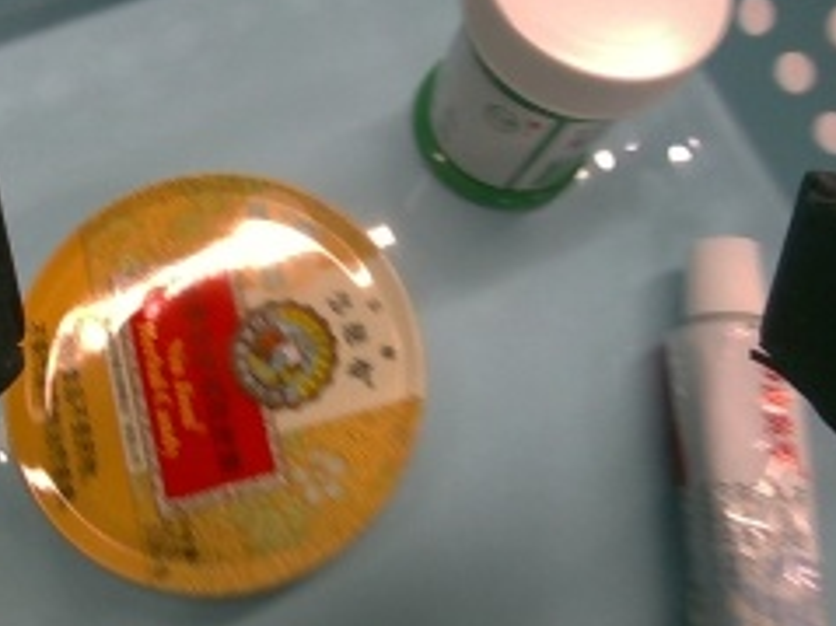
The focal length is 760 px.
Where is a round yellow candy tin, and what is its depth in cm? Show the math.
Pixel: (211, 403)
Opposite edges: (177, 588), (261, 181)
Span in pixels = √((261 - 177)² + (588 - 181)²) = 416 px
Real span ≈ 6.8 cm
Distance from the camera = focal length · real span / span in pixels = 760 · 6.8 / 416 = 12.4 cm
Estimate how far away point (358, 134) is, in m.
0.17
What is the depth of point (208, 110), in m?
0.17
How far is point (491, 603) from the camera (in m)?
0.14
